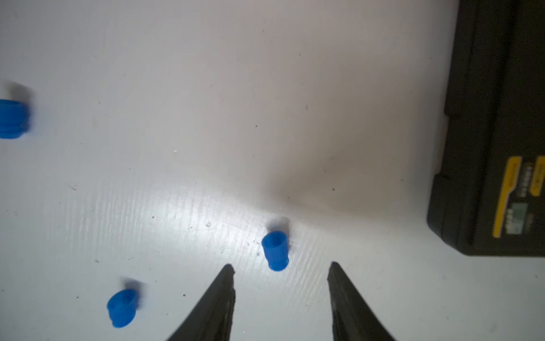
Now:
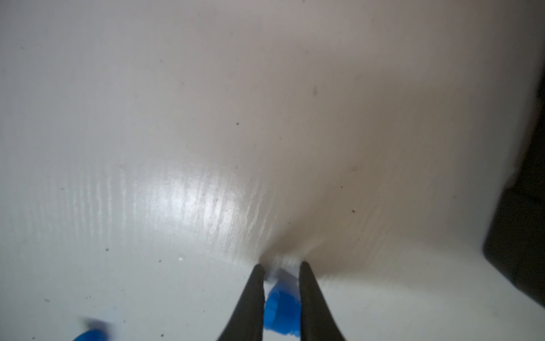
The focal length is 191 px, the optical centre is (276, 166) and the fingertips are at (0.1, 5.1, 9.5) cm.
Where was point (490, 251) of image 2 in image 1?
[429, 219]
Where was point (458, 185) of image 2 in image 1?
[403, 171]
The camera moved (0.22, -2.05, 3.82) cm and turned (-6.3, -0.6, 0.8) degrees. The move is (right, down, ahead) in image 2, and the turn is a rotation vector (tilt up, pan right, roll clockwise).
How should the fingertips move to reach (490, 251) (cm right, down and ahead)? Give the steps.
Same point in image 1: (429, 219)
Lens distortion: small
Corrected for the turn = (429, 219) rotated by (6.3, 0.6, -0.8) degrees = (429, 195)
Disparity in x = 429 - 490 = -61 px
Pixels from centre = 429 - 276 = 153 px
Depth = (focal length · move right - pixels from centre · move ahead) / disparity = (191 · 0.22 - 153 · 3.82) / (-61) = (42.02 - 584.46) / (-61) = -542.44 / (-61) = 8.9 cm
Right of the camera ≈ 9.9 cm
Down from the camera ≈ 3.7 cm
Offset = (right, down, depth) - fingertips = (9.9, 3.7, 8.9) - (0.1, 5.1, 9.5) = (9.8, -1.4, -0.6) cm
If I closed now, would that point be between the fingertips? no
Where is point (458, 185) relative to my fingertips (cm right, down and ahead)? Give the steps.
Same point in image 1: (403, 171)
Lens distortion: small
Corrected for the turn = (403, 171) rotated by (6.3, 0.6, -0.8) degrees = (406, 148)
Disparity in x = 406 - 458 = -52 px
Pixels from centre = 406 - 276 = 130 px
Depth = (focal length · move right - pixels from centre · move ahead) / disparity = (191 · 0.22 - 130 · 3.82) / (-52) = (42.02 - 496.6) / (-52) = -454.58 / (-52) = 8.7 cm
Right of the camera = (x - centre x) · depth / focal length = (458 - 276) · 8.7 / 191 = 8.3 cm
Down from the camera = (y - centre y) · depth / focal length = (185 - 166) · 8.7 / 191 = 0.9 cm
Offset = (right, down, depth) - fingertips = (8.3, 0.9, 8.7) - (0.1, 5.1, 9.5) = (8.2, -4.2, -0.8) cm
If I closed now, would that point be between the fingertips? no
